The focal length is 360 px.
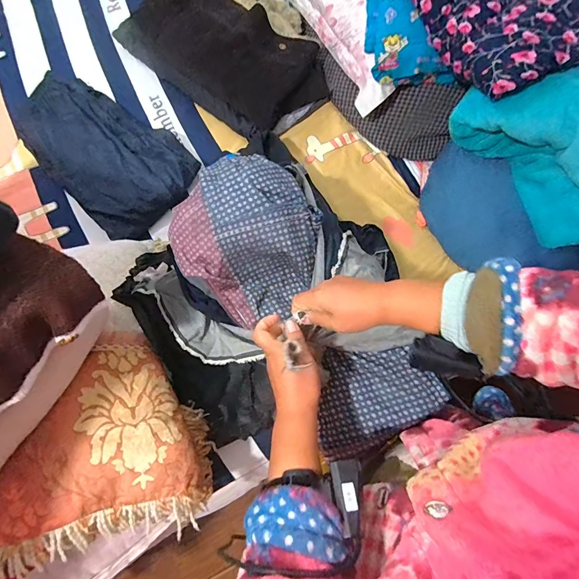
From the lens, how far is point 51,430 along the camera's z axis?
590mm

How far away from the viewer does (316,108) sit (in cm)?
103.3

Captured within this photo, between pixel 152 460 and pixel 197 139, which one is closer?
pixel 152 460

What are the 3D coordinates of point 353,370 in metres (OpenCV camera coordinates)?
(0.097, 0.123, 0.564)

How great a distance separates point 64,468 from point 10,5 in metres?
1.388

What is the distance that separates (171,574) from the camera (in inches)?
48.98

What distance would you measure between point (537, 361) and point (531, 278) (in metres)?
0.077

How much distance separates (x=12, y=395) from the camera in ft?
1.488

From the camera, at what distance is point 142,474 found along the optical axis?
2.045 ft

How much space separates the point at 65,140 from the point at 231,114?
0.453m

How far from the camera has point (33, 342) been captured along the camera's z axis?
0.465m

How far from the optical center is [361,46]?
886 mm

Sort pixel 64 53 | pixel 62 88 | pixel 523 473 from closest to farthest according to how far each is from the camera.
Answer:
pixel 523 473
pixel 62 88
pixel 64 53

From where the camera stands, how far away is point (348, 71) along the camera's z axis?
956 mm

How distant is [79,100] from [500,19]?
1018 millimetres

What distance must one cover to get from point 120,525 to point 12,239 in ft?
1.672

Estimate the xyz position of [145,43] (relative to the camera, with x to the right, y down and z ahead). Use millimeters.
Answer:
(-442, -755, 1046)

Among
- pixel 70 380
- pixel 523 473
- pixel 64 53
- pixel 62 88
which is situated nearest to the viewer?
pixel 523 473

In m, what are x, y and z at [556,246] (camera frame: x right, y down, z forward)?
(0.610, -0.101, 0.848)

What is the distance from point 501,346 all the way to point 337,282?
186mm

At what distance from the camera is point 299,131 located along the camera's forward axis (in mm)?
1022

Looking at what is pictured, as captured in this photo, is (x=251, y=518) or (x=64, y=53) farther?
(x=64, y=53)

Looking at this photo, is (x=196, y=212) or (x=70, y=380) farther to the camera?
(x=70, y=380)
